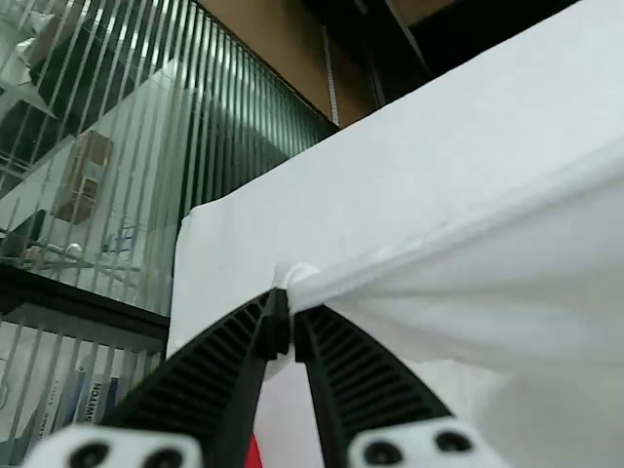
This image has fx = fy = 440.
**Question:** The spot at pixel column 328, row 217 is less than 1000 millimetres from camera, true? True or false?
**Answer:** True

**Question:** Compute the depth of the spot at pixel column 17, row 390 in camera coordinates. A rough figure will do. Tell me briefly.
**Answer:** Looks like 564 millimetres.

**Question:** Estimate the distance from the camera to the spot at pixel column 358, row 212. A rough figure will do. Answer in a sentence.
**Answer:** Its depth is about 528 millimetres.

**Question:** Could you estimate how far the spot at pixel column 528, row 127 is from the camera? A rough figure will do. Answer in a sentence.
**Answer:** It's roughly 440 millimetres from the lens.

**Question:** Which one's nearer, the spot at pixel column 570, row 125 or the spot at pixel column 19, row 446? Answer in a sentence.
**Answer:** The closer one is the spot at pixel column 570, row 125.

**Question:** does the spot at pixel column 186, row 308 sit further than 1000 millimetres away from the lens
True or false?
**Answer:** False

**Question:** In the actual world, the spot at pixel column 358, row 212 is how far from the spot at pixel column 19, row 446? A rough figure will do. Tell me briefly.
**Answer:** ~509 millimetres

